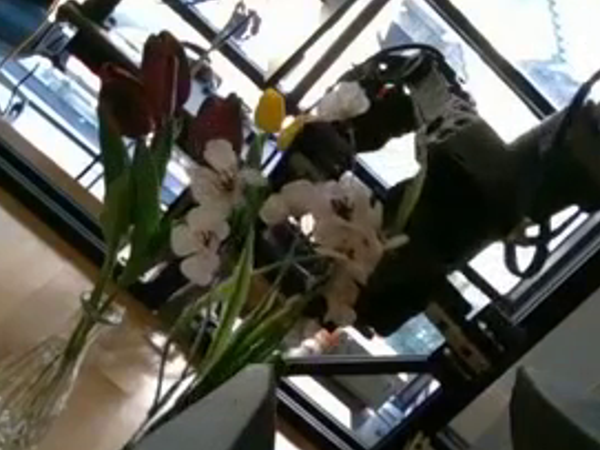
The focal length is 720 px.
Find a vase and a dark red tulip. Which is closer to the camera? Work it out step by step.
Vase: pixel (5, 417), depth ≈ 57.1 cm
Dark red tulip: pixel (162, 56), depth ≈ 42.8 cm
Depths: 42.8 < 57.1
Closer to the camera: dark red tulip
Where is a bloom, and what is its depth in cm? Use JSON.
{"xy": [222, 178], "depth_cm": 41.5}
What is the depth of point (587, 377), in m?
3.74
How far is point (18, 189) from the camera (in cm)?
87.9
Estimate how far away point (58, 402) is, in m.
0.56
